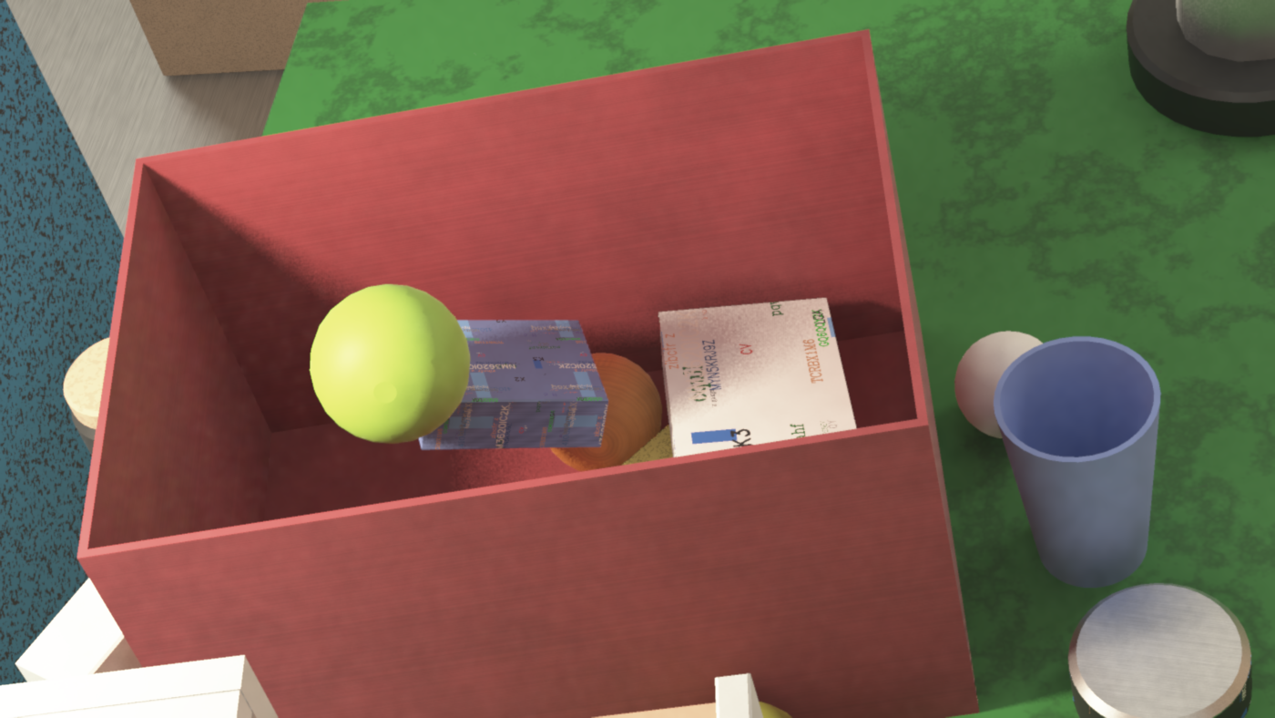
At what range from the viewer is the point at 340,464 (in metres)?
1.419

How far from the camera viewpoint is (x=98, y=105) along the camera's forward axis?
315.0cm

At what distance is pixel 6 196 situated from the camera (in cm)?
176.3

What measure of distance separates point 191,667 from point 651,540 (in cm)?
29.6

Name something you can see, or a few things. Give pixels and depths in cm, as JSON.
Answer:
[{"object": "box", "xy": [525, 389], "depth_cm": 126.9}]

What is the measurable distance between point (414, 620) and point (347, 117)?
548 millimetres

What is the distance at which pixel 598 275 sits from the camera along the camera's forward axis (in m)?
1.361

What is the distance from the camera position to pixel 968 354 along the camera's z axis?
131.9 cm

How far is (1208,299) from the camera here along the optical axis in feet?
4.514

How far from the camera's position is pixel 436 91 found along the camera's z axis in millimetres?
1623

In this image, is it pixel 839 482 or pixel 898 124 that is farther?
pixel 898 124

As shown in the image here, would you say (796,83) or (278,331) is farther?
(278,331)

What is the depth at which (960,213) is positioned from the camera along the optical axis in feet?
4.780

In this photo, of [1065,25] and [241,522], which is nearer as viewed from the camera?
[241,522]

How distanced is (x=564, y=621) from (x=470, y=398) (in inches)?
5.75

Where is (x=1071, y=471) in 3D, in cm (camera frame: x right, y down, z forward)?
(20.4, 5.3, 118.1)

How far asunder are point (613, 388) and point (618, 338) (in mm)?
72

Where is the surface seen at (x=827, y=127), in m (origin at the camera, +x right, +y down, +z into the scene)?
(0.097, -0.119, 1.287)
